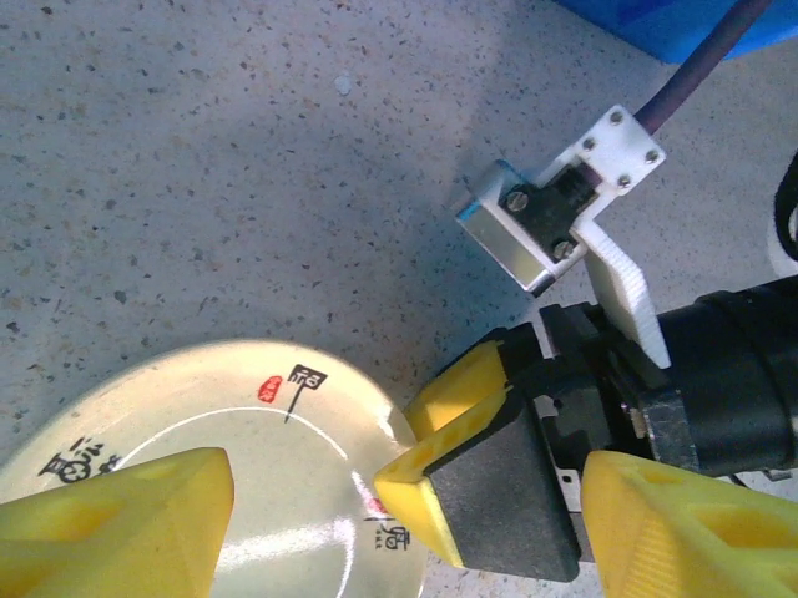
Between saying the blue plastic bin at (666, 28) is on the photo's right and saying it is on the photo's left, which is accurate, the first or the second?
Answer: the first
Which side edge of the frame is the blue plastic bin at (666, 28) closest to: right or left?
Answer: right
